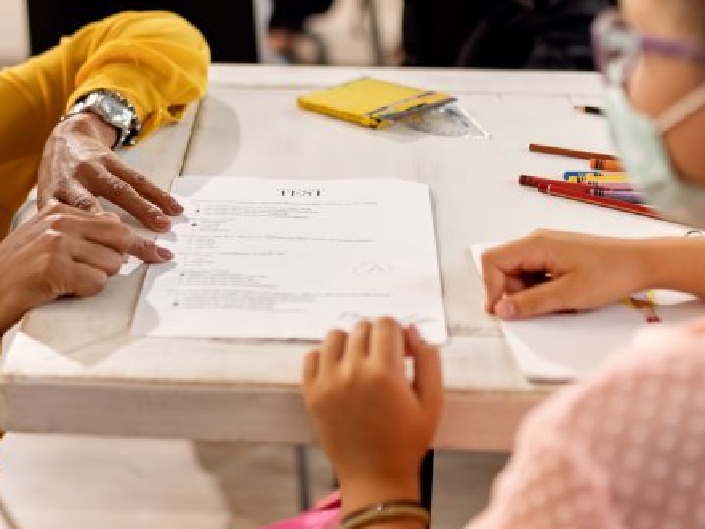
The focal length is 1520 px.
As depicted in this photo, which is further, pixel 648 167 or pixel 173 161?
pixel 173 161

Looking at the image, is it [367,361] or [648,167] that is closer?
[648,167]

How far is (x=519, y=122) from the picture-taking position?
1.44m

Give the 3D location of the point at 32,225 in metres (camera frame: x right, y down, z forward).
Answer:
(-0.23, -0.03, 1.09)

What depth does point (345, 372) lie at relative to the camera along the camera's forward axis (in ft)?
3.10

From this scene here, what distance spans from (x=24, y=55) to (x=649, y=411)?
3744 mm

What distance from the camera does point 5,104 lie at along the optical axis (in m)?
1.49

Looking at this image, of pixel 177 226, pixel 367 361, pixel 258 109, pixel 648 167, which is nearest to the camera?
pixel 648 167

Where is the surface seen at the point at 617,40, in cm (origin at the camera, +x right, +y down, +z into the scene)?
(13, -11, 77)

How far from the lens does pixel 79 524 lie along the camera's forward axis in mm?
2186

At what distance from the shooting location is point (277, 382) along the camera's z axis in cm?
97

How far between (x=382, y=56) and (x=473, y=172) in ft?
9.32

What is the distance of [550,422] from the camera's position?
2.31 feet

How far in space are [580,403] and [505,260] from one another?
1.31 feet

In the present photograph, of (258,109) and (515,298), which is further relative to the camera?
(258,109)

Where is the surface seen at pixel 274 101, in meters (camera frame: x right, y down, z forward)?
(-0.08, -0.16, 1.48)

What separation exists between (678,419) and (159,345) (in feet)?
1.40

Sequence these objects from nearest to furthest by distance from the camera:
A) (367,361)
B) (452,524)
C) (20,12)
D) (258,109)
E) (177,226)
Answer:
(367,361) < (177,226) < (258,109) < (452,524) < (20,12)

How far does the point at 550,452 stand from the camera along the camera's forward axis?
2.28 ft

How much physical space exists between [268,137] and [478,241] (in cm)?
29

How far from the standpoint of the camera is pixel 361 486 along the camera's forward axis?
932 millimetres

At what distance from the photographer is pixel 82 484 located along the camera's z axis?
7.47 feet

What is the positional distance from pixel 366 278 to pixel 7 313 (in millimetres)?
261
